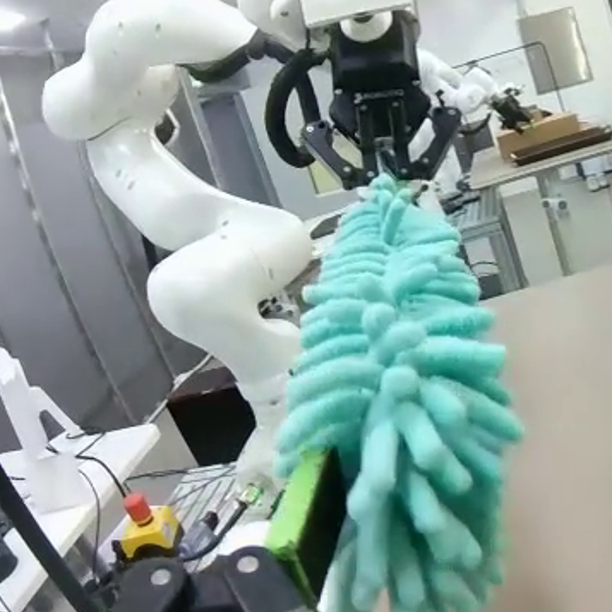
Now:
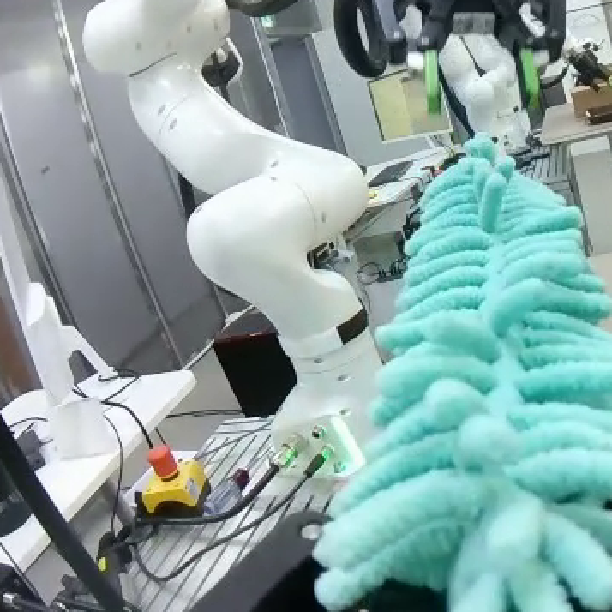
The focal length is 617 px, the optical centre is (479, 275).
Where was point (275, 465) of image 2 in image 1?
[243, 503]
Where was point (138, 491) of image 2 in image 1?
[115, 539]
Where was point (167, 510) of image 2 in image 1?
[145, 554]
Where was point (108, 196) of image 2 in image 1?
[53, 263]
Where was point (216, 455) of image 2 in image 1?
[186, 501]
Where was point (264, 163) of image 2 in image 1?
[216, 222]
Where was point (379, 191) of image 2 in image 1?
[318, 243]
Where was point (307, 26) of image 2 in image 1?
[237, 85]
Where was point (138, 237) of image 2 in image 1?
[82, 302]
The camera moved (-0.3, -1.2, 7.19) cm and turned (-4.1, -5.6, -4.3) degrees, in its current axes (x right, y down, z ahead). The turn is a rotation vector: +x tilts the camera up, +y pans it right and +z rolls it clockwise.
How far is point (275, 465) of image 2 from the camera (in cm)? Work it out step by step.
Same point in image 1: (243, 503)
Lens distortion: too large to triangulate
Depth by eye ~ 72.8 cm
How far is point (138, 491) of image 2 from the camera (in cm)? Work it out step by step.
Same point in image 1: (115, 539)
Lens distortion: too large to triangulate
Depth by eye ~ 77.7 cm
